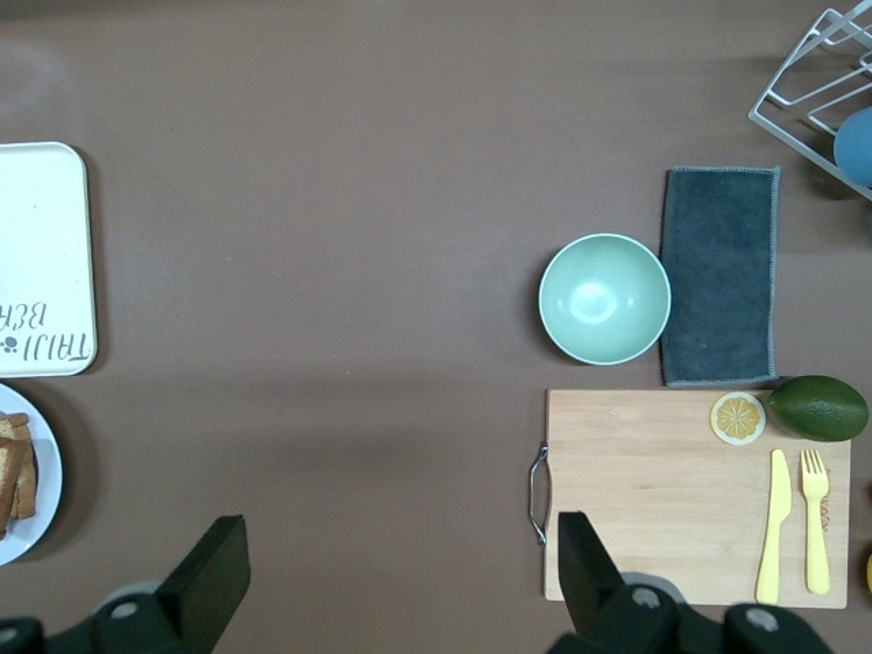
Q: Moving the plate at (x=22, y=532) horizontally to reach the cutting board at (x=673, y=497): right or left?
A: Right
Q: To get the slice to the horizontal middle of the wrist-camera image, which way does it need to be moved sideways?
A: Left
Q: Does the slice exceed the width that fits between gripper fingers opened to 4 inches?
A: Nope
